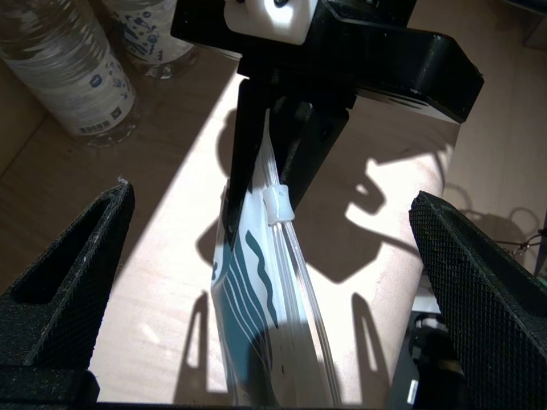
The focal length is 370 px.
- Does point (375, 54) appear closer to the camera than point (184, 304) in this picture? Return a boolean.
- True
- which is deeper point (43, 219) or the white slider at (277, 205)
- Point (43, 219).
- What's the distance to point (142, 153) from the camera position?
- 12.4 in.
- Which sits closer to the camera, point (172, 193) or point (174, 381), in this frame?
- Point (174, 381).
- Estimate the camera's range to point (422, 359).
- 30.8 in.
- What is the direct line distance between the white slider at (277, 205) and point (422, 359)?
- 31.4 in.
